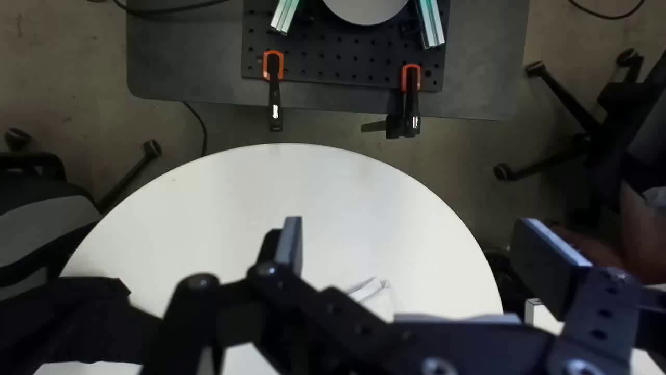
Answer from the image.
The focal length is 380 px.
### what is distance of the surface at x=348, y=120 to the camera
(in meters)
1.491 m.

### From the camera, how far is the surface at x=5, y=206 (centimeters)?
82.2 cm.

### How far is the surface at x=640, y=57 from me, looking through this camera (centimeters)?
146.6 cm.

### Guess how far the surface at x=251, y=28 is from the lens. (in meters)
0.624 m.

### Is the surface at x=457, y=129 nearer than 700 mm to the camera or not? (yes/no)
No.

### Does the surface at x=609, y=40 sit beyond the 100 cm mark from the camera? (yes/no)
Yes.

